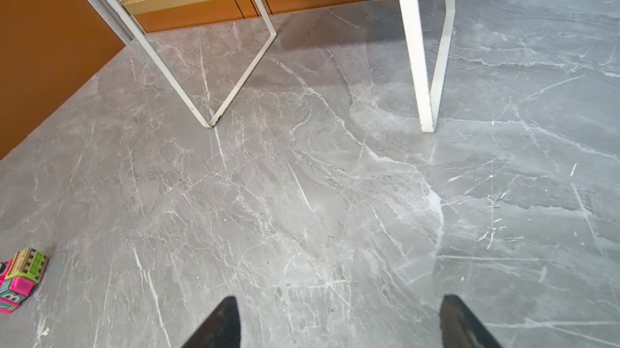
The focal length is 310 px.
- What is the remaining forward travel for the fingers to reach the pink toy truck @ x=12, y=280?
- Approximately 15.5 cm.
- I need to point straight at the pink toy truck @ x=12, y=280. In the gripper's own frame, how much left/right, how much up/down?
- Move 32.1 cm to the left and 17.4 cm down.
